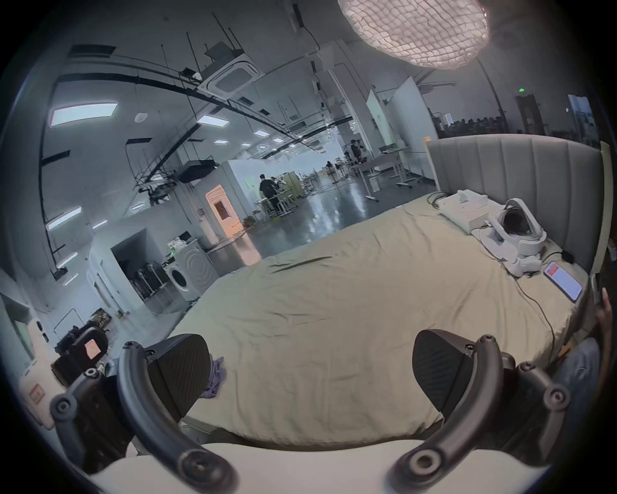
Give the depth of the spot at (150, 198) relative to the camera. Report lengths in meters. The camera is 5.41 metres from the spot at (150, 198).
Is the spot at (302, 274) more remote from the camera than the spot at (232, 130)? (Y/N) N
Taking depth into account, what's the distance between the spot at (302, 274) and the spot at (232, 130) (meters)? approx 7.64 metres
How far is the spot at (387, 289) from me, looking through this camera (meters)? About 0.56 metres.
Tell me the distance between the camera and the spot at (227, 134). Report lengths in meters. Roughly 6.04 metres.
